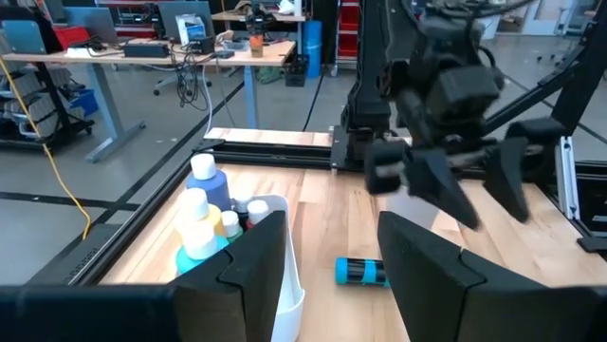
- the point at 350,105 ↔ the point at 210,301 distance (cm): 58
- camera depth of the point at 350,105 (cm): 59
- depth reading for the point at 210,301 (cm): 5
- the point at 459,263 compared to the point at 558,304, nearer: point at 558,304
